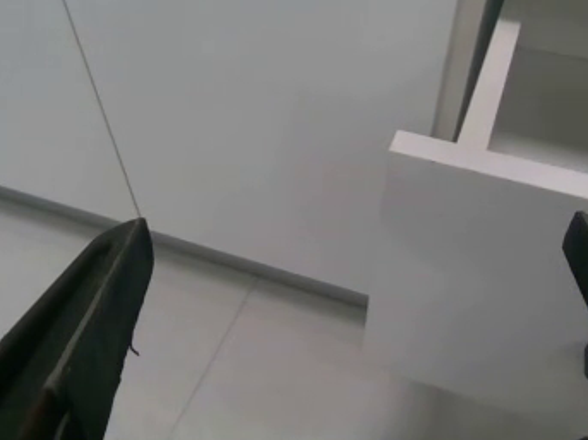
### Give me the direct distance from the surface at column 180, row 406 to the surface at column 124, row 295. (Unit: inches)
25.5 in

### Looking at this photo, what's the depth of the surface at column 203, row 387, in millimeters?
725 mm

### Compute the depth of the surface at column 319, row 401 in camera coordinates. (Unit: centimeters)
70.6 cm

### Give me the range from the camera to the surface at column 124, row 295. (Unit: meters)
0.111 m

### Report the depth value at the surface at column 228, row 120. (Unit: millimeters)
575 mm

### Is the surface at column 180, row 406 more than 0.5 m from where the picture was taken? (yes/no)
yes

